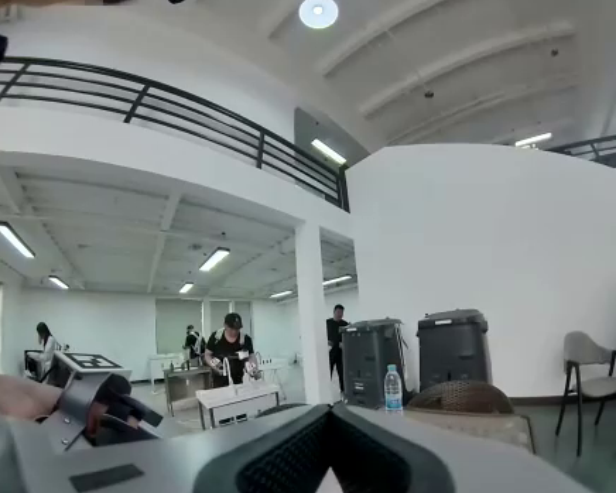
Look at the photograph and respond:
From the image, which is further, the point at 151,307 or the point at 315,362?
the point at 151,307

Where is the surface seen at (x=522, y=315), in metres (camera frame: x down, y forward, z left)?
(0.504, 1.260, -1.874)

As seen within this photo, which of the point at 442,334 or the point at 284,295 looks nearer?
the point at 442,334

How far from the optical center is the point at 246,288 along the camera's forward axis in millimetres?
4814

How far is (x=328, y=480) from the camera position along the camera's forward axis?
0.307 m

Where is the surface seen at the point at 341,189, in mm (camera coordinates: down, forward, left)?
(-865, 3247, -487)

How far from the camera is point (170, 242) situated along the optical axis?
2828mm

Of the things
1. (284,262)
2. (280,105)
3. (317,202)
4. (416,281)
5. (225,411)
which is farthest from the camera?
(284,262)

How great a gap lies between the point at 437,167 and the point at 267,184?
1.908 meters

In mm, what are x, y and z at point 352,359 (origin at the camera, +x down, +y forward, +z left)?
(1022, 1724, -396)

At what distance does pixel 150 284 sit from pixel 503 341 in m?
5.809

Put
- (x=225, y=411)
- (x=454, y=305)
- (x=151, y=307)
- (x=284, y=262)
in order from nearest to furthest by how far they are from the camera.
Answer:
(x=225, y=411) < (x=454, y=305) < (x=284, y=262) < (x=151, y=307)

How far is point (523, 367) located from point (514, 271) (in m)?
0.890

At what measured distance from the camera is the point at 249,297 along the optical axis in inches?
187.97

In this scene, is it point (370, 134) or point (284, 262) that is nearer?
point (284, 262)

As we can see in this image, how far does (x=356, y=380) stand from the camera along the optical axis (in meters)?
1.621

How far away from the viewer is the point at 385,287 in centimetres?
235.6

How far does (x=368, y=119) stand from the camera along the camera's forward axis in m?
4.772

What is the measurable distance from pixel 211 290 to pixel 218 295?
235mm

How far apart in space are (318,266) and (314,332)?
711 millimetres

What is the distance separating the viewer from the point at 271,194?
2.188 m

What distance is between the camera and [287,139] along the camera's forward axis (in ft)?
9.823

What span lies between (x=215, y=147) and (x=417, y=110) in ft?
15.337
